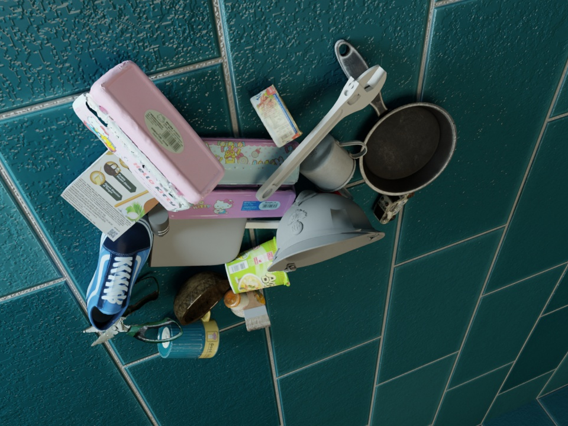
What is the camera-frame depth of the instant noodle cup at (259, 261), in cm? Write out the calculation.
Opposite edges: (232, 290), (286, 273)
True size across the view ~ 11.0 cm
Apparent size = sqrt((286 - 232)**2 + (290 - 273)**2) = 57 px
Focal length ~ 540 px
Depth = focal length * true size / apparent size = 540 * 11.0 / 57 = 104.2 cm
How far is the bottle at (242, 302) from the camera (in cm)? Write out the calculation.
Opposite edges: (224, 302), (265, 302)
True size across the view ~ 8.5 cm
Apparent size = 265 - 224 = 41 px
Depth = focal length * true size / apparent size = 540 * 8.5 / 41 = 112.0 cm
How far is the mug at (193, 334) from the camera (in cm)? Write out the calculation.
Opposite edges: (157, 335), (219, 335)
True size across the view ~ 12.8 cm
Apparent size = 219 - 157 = 62 px
Depth = focal length * true size / apparent size = 540 * 12.8 / 62 = 111.5 cm
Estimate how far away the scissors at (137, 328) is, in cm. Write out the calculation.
Opposite edges: (98, 335), (182, 335)
True size across the view ~ 15.6 cm
Apparent size = 182 - 98 = 84 px
Depth = focal length * true size / apparent size = 540 * 15.6 / 84 = 100.3 cm
